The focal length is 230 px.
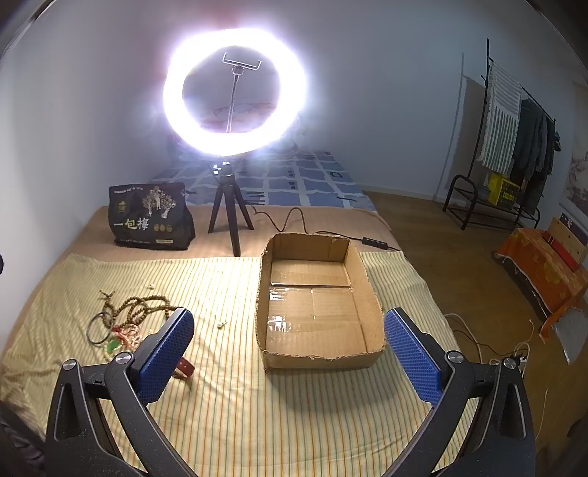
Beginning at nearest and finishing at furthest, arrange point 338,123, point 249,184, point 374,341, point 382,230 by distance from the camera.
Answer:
1. point 374,341
2. point 382,230
3. point 249,184
4. point 338,123

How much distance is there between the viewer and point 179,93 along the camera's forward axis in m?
0.310

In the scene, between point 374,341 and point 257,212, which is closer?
point 374,341

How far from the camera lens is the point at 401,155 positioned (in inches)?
64.46

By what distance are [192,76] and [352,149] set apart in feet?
5.110

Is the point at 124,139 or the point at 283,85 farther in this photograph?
the point at 124,139

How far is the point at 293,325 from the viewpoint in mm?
342

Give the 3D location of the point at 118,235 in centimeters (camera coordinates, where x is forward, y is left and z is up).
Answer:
(46.6, 44.2, 2.2)

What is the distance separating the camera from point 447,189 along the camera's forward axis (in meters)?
1.765

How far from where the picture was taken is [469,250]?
3.846ft

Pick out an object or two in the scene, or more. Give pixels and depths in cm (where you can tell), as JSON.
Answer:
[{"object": "watch", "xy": [184, 368], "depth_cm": 25.0}, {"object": "clothes rack", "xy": [515, 154]}, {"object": "necklace", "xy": [142, 308]}, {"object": "box", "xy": [316, 301], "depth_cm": 38.6}]

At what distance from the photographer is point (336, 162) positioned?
1.314 meters

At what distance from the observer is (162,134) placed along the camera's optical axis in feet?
3.211

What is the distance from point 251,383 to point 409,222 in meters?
1.495

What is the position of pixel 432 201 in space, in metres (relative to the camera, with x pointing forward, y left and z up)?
(1.802, -1.355, 0.396)

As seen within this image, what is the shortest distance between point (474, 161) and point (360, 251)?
1.786 metres

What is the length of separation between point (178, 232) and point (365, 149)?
1619 mm

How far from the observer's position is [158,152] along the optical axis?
98.0 cm
